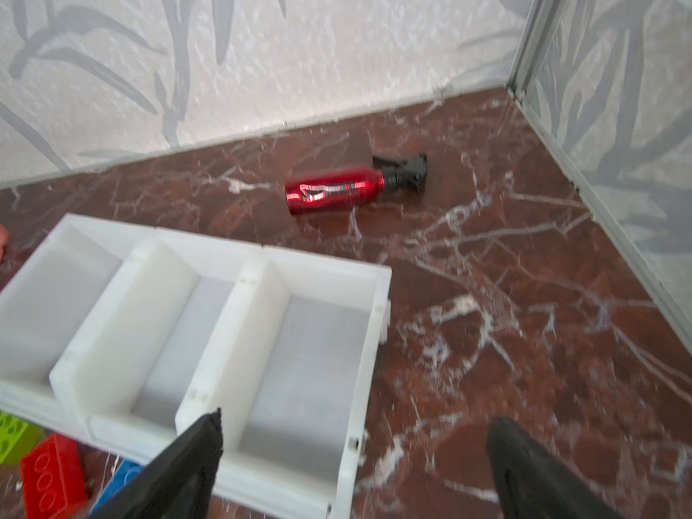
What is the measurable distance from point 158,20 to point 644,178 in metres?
0.63

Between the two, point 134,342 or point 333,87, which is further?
point 333,87

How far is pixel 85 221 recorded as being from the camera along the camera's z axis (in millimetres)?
321

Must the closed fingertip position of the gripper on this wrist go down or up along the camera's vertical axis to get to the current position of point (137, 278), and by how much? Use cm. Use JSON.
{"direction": "up", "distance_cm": 3.4}

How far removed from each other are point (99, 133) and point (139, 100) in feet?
0.33

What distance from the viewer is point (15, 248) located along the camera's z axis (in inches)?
16.84

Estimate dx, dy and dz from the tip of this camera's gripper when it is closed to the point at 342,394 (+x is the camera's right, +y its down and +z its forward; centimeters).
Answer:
(-0.4, 6.7, 17.8)

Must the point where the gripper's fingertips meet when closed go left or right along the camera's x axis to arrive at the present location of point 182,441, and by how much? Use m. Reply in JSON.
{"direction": "left", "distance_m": 0.044}

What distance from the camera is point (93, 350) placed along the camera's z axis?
24.8 centimetres

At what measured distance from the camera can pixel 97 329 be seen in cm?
25.2

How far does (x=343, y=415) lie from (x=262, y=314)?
11.3 cm

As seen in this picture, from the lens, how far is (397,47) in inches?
17.84

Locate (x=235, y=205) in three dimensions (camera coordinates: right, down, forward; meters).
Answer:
(-0.154, -0.071, 0.414)

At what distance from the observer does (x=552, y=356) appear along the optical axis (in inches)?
10.54

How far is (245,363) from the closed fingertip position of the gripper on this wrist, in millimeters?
184

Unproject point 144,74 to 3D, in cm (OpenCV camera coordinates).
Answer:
(-29.7, -25.6, 43.8)

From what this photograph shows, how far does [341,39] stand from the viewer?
436 millimetres

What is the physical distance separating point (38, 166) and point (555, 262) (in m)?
0.81

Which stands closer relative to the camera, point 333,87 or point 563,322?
point 563,322

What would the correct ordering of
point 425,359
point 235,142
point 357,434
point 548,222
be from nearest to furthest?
1. point 357,434
2. point 425,359
3. point 548,222
4. point 235,142

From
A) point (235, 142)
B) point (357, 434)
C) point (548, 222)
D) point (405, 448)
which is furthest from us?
point (235, 142)

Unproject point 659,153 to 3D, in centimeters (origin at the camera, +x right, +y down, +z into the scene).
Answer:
(34.5, -10.9, 31.6)

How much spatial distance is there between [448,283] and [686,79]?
0.970 feet

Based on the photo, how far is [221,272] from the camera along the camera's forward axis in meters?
0.33

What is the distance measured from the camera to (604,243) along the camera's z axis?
314 mm

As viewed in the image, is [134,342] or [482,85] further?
[482,85]

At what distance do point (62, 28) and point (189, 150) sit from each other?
0.19m
